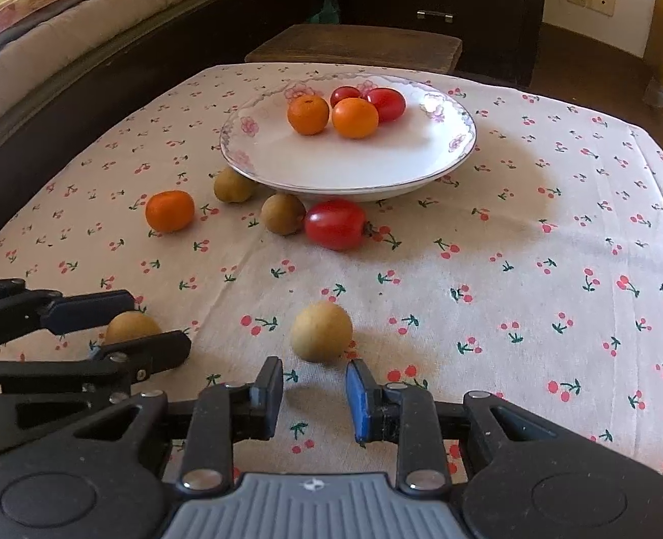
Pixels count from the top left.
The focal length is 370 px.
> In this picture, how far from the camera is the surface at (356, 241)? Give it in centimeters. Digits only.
21
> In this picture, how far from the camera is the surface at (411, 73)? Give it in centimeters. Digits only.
37
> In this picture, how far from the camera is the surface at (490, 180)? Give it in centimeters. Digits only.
26
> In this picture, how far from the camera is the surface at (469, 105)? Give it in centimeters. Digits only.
33
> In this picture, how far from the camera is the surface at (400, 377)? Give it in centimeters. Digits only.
17
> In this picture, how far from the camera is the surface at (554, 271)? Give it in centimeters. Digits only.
20
